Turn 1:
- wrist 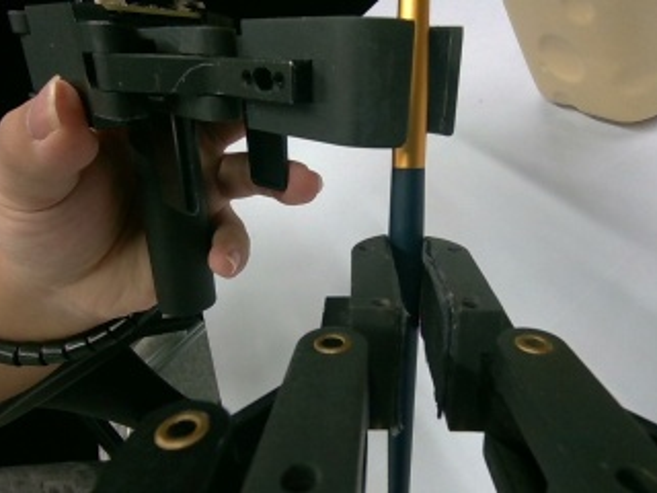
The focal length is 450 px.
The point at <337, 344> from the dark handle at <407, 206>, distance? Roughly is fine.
approx 3cm
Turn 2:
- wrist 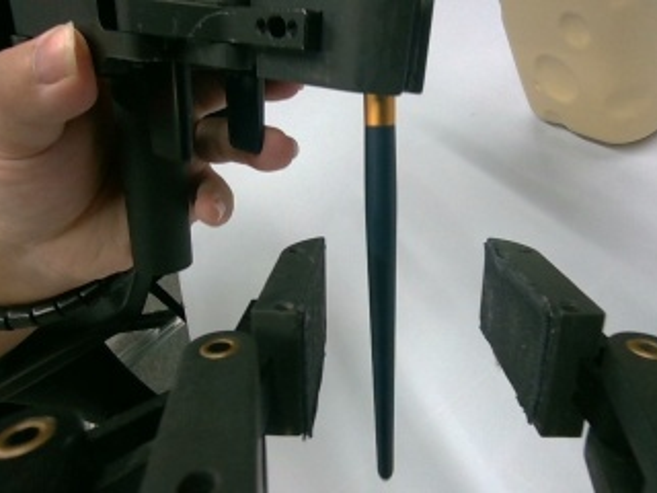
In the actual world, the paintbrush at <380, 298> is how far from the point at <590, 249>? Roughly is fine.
roughly 15cm
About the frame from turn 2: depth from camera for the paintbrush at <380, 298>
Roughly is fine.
Around 11cm.
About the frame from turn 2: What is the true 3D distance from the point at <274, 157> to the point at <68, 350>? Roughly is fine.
Best guess: 35cm.
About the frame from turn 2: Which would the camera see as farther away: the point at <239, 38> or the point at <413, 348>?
The point at <413, 348>, by depth.
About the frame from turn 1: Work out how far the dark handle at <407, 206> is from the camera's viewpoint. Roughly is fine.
Around 8cm.
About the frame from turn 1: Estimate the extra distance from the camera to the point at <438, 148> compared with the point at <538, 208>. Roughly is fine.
Roughly 8cm farther from the camera.
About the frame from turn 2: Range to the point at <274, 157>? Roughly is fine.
16cm.
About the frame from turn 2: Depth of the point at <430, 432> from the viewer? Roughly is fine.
That's 20cm.
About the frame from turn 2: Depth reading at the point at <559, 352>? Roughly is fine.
It's roughly 7cm from the lens.
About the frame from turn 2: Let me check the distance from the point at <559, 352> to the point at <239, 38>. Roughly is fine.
Looks like 9cm.
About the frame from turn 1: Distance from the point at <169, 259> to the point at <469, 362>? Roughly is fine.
I get 16cm.
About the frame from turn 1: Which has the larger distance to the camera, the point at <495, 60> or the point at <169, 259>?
The point at <495, 60> lies farther out.
